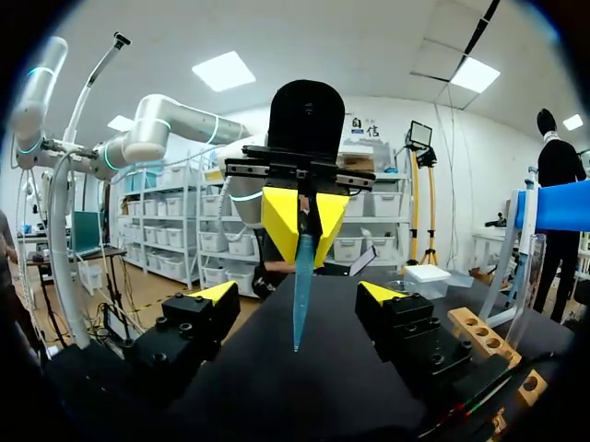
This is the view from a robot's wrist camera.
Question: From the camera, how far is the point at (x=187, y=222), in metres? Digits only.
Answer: 2.195

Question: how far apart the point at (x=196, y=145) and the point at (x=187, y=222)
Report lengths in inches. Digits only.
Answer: 53.9

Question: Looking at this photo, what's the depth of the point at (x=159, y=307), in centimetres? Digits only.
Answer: 149.8

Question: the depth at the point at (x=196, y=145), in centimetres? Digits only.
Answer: 274.2

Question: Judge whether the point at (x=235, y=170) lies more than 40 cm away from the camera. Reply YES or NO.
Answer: NO.

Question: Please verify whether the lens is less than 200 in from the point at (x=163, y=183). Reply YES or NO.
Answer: YES.

